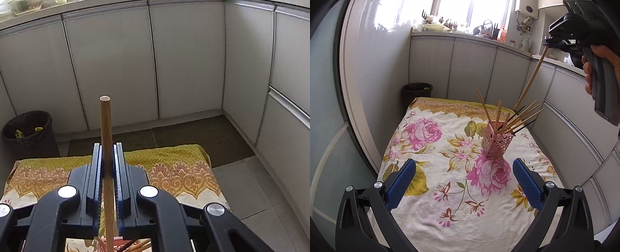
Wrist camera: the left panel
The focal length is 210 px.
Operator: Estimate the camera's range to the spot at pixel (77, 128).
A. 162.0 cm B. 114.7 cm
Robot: B
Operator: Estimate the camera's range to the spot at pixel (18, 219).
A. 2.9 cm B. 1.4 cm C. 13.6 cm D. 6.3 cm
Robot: D
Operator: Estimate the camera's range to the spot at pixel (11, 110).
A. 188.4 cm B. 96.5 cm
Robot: B
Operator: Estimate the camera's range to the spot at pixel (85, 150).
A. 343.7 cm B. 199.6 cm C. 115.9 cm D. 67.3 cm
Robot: C
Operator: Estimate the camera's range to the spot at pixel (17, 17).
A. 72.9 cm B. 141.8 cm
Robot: A
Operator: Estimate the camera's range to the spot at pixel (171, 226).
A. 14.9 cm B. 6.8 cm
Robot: B
